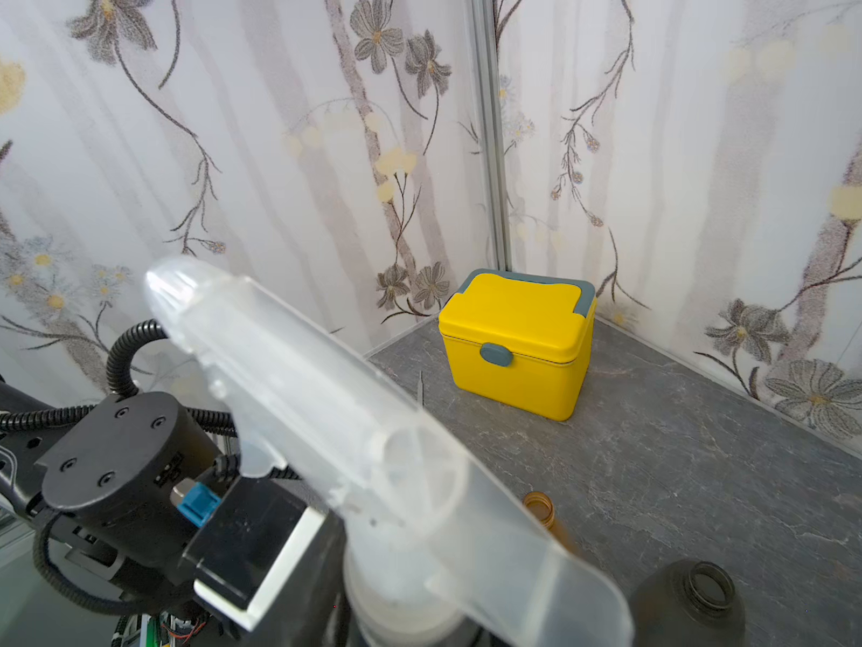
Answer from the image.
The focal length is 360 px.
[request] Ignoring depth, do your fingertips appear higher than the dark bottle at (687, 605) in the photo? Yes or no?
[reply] yes
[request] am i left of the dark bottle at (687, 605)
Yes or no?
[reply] yes
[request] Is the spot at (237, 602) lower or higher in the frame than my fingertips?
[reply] lower
